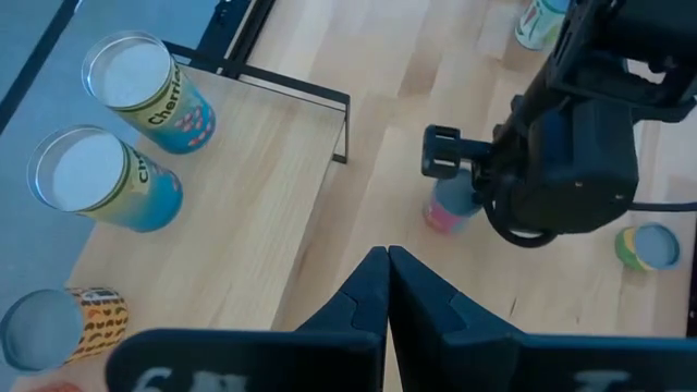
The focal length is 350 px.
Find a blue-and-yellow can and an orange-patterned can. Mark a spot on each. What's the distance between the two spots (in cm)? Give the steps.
Blue-and-yellow can: pixel (93, 179), depth ≈ 25.6 cm
Orange-patterned can: pixel (63, 325), depth ≈ 26.8 cm
Difference across the image ≈ 11.6 cm
Depth difference = 26.8 - 25.6 = 1.2 cm
Straight-line distance = √(difference across the image² + depth difference²) = √(11.6² + 1.2²) = 11.7 cm
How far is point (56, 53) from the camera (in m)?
1.52
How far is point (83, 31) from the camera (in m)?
1.55
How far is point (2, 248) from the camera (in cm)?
131.5
